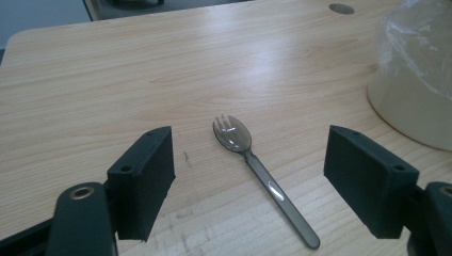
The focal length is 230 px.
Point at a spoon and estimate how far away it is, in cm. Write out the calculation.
Pixel: (232, 136)
Opposite edges: (218, 117), (312, 229)
Apparent size = sqrt((312 - 218)^2 + (229 - 117)^2) = 146 px
True size ≈ 13.1 cm
Depth = focal length * true size / apparent size = 230 * 13.1 / 146 = 20.6 cm
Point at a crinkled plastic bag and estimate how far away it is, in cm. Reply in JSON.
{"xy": [409, 86], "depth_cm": 21.0}
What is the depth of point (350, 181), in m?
0.087
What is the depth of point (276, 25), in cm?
38.9
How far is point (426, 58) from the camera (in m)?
0.192
